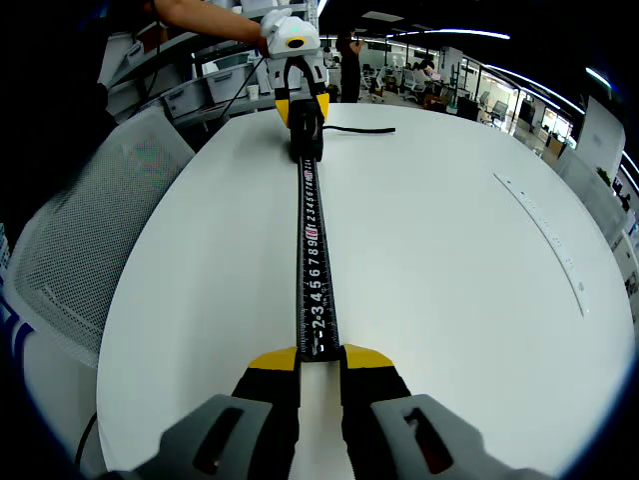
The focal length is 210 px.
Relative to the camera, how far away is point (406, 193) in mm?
229

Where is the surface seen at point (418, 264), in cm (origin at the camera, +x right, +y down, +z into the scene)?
(8.1, 1.5, 16.6)

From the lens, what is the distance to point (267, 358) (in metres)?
0.086

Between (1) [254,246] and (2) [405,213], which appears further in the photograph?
(2) [405,213]

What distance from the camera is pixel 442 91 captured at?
3114mm

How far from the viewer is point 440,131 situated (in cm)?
40.3

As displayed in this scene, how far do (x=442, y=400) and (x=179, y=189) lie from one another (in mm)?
397

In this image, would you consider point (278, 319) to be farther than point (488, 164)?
No

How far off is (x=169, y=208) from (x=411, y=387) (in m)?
0.334

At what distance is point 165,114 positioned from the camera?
3.064 feet

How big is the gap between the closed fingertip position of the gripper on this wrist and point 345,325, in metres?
0.018

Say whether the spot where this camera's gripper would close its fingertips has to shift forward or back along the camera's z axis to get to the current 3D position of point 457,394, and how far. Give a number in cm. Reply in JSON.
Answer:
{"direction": "back", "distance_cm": 3.0}

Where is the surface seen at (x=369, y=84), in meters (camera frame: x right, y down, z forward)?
(0.958, -3.313, 3.299)

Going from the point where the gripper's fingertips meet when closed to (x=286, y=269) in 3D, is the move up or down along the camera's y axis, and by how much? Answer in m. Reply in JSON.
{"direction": "up", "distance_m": 0.044}

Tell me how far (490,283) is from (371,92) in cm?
465.4

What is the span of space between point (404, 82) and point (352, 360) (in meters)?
5.508

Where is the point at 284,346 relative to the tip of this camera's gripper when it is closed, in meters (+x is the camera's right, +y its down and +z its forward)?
(-0.030, 0.004, 0.002)

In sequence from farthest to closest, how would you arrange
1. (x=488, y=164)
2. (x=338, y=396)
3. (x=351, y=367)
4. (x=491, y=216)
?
(x=488, y=164)
(x=491, y=216)
(x=338, y=396)
(x=351, y=367)

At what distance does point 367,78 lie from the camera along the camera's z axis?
3.230 metres

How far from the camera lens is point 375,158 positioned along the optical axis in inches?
11.24

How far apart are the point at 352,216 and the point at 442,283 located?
105 mm

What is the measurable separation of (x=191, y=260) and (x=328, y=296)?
0.137 m

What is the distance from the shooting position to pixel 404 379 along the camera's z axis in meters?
0.109

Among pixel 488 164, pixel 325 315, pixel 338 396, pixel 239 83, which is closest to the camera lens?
pixel 338 396

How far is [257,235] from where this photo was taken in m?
0.193

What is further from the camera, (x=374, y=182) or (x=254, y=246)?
(x=374, y=182)

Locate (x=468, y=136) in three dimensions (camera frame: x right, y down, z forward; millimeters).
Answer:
(392, -297, 410)
